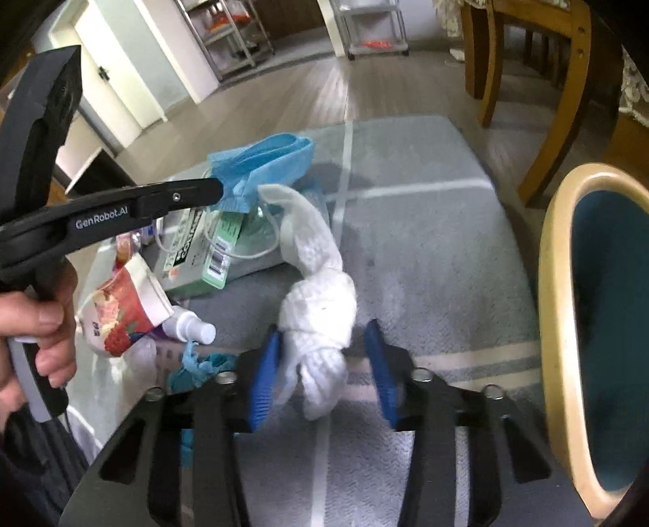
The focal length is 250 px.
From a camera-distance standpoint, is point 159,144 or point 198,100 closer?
point 159,144

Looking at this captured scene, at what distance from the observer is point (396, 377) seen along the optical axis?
0.256ft

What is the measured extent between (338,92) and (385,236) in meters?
0.923

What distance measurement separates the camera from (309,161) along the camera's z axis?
0.161 m

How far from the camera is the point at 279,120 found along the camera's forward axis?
784 mm

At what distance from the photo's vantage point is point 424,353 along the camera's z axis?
113 mm

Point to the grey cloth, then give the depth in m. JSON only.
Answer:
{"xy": [426, 227], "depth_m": 0.146}

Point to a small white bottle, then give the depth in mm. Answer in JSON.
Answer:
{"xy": [191, 326], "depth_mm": 138}

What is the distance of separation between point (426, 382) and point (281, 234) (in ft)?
0.381

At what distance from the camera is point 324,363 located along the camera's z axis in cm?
10.1

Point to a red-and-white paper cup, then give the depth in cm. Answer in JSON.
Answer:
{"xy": [122, 312], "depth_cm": 13.1}

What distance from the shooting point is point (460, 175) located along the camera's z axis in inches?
6.23

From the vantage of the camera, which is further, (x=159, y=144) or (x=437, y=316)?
(x=159, y=144)

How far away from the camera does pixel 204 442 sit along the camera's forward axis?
4.7cm

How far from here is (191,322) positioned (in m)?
0.139

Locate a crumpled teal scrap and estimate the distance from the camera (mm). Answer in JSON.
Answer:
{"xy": [199, 367], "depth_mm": 108}

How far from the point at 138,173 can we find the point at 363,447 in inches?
65.07

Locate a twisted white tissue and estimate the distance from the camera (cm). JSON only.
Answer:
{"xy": [316, 284], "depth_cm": 11.9}

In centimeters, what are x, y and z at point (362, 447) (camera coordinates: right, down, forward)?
(1.8, 8.8, 9.8)

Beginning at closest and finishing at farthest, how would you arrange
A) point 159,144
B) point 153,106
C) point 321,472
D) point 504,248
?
point 321,472 → point 504,248 → point 159,144 → point 153,106

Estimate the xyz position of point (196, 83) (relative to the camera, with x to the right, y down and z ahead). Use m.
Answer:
(-1.013, -1.442, 1.359)

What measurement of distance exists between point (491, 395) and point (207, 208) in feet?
0.701
